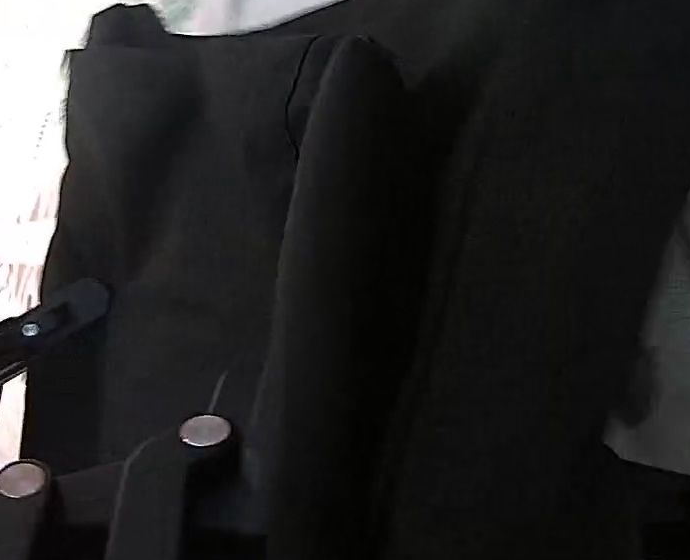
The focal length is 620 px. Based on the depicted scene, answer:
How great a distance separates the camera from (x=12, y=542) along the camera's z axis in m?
0.06

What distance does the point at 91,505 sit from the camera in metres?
0.07

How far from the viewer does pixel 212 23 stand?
287mm

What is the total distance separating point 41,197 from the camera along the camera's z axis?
0.48 metres

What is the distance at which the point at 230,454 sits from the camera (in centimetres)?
8.3

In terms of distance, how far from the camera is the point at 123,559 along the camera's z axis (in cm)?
5.9

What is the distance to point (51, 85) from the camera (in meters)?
0.54

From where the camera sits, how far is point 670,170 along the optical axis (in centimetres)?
8.8

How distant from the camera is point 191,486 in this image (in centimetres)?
7.6
